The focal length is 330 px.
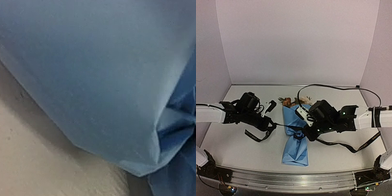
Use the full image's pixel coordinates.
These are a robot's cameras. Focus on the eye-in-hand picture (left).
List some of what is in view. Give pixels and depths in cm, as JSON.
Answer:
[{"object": "light blue paper", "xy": [115, 38], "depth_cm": 13.6}]

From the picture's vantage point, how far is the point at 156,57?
0.448 feet

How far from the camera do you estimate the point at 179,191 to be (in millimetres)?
189

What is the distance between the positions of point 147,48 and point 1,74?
121 mm

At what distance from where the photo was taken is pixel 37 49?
0.478ft

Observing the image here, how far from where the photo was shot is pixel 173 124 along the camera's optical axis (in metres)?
0.18

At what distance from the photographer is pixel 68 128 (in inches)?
6.88

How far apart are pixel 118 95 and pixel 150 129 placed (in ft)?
0.07

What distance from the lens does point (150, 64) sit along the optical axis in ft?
0.45

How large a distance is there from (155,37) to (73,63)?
1.46 inches

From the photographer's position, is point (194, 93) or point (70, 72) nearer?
point (70, 72)

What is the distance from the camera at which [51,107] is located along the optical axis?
169 mm

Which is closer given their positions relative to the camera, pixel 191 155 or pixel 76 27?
pixel 76 27

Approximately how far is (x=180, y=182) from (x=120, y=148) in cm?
5.4

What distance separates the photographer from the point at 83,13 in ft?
0.44

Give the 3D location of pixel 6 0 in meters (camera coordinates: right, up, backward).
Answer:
(-0.041, 0.044, -0.139)

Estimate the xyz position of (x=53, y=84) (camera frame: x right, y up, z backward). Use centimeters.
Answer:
(-2.1, 0.6, -15.4)

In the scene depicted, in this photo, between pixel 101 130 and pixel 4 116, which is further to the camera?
pixel 4 116
